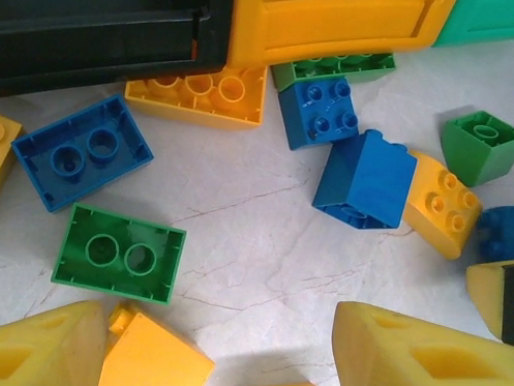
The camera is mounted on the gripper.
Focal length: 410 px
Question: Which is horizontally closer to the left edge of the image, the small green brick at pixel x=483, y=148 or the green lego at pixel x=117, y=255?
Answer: the green lego

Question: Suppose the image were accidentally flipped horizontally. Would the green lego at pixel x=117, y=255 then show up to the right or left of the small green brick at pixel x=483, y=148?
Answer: right

